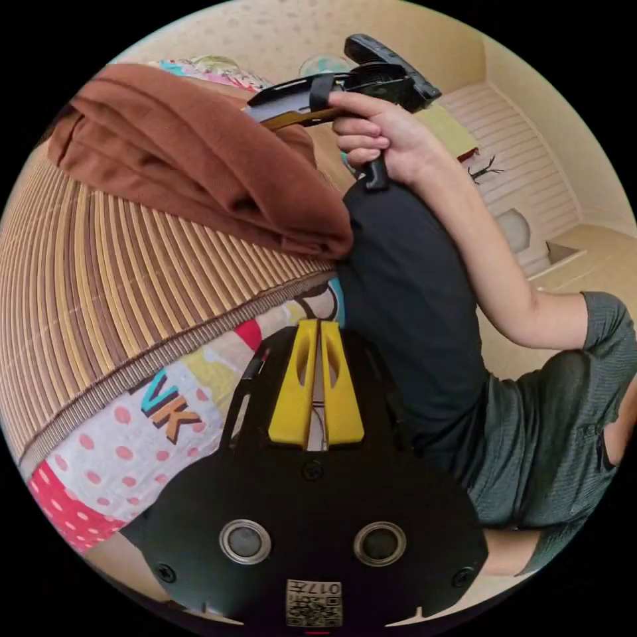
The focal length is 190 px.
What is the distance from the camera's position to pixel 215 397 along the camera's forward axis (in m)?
0.111

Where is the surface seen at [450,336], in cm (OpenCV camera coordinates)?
(18.1, 1.6, 22.5)

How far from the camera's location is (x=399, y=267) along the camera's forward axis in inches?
8.28

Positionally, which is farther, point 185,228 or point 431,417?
point 431,417

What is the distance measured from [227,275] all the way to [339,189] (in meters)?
0.411

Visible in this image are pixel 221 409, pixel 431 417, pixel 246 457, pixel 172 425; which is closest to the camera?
pixel 246 457

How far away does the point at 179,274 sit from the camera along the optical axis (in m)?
0.109

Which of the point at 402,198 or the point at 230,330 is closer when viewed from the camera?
the point at 230,330

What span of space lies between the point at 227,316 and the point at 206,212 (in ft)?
0.316

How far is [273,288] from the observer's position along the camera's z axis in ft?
0.551

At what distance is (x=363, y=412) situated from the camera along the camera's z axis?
0.225 feet

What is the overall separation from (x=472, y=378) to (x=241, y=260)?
39.1 cm

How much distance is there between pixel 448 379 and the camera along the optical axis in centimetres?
25.3

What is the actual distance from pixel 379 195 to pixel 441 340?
0.693ft

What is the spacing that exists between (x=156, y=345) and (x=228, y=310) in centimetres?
5.7

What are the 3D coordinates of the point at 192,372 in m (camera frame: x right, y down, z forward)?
(-0.082, 0.031, 0.102)

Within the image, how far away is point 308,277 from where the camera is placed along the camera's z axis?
0.210m

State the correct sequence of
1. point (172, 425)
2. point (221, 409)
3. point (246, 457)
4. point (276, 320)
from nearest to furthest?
point (246, 457) → point (172, 425) → point (221, 409) → point (276, 320)

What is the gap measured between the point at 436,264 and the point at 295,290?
0.174 m

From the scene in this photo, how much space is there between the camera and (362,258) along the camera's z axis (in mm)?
234

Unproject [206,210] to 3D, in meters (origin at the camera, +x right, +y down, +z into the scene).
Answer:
(-0.099, -0.099, 0.126)

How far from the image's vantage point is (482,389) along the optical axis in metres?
0.289

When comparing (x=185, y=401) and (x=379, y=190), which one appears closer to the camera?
(x=185, y=401)
